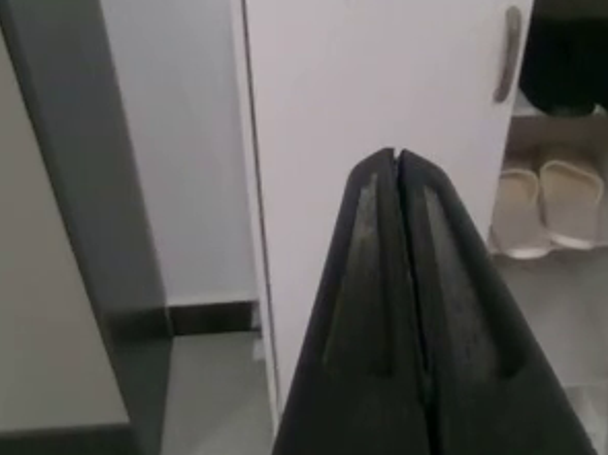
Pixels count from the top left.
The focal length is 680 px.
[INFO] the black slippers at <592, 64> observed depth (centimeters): 63
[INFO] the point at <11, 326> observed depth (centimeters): 67
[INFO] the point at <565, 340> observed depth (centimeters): 85
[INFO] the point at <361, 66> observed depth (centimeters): 51
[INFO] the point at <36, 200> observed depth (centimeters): 58
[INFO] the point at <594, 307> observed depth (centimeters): 85
